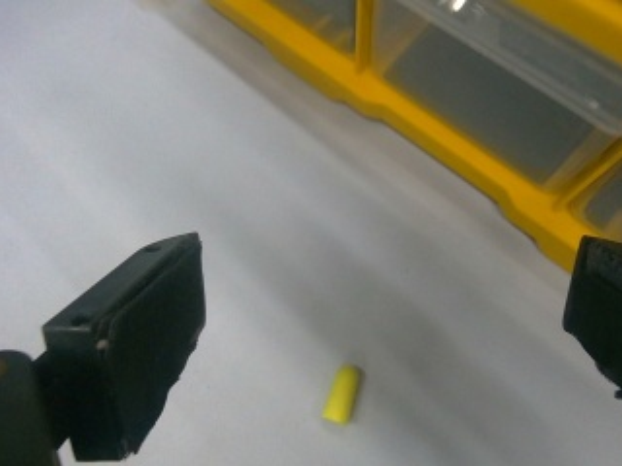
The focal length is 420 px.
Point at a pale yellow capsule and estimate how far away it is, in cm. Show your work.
Pixel: (341, 402)
Endpoints: (334, 422), (352, 366)
Span in the image = √((352 − 334)² + (422 − 366)²) = 59 px
Real span ≈ 2.4 cm
Depth = focal length × real span ÷ span in the image = 420 × 2.4 ÷ 59 = 17.1 cm
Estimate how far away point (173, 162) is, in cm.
23.8
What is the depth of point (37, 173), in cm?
23.7
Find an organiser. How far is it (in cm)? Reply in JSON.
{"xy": [537, 103], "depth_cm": 15.9}
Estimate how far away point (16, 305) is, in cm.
21.2
